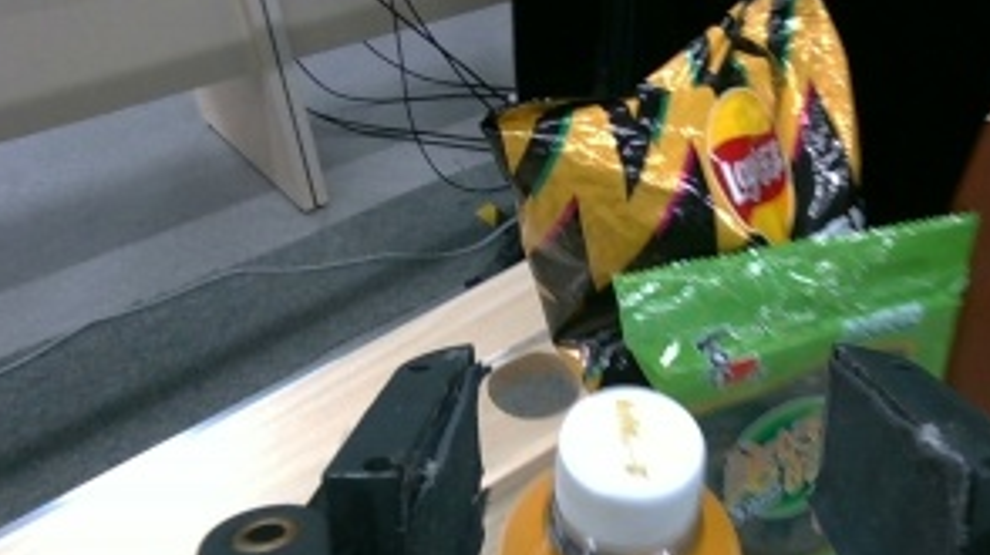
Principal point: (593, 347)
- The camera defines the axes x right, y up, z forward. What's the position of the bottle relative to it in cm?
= (0.6, -4.2, 14.9)
